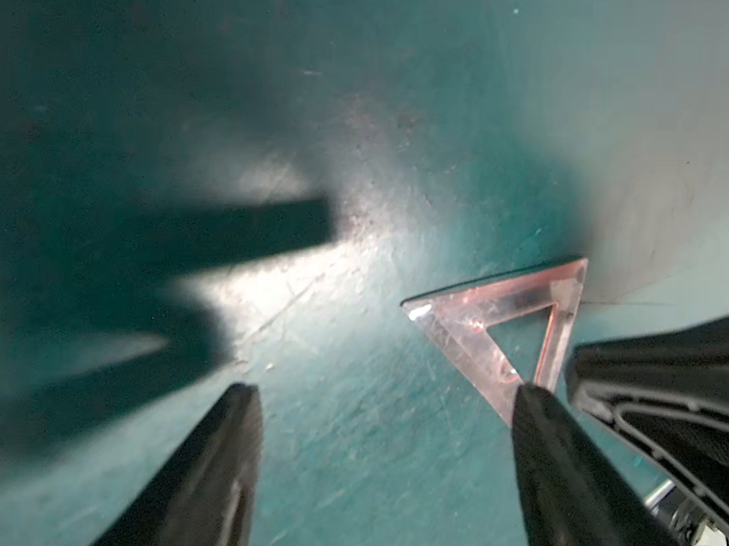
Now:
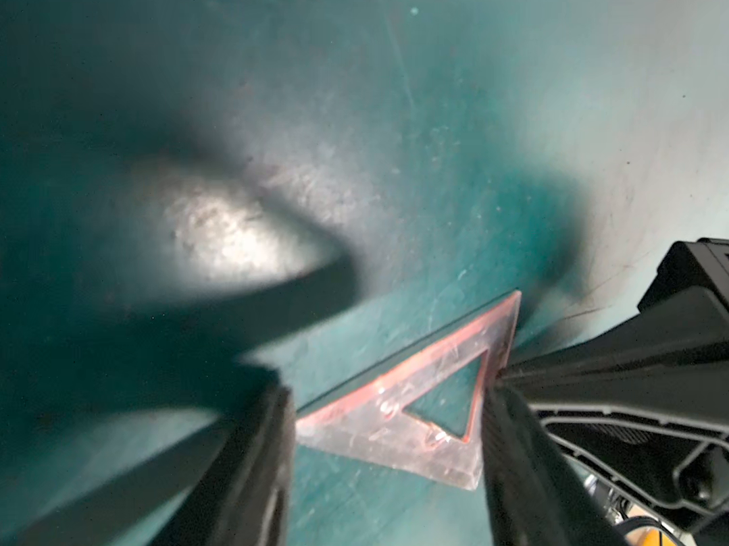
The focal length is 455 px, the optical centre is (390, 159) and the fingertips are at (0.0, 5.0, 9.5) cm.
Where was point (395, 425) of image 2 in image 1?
[479, 342]
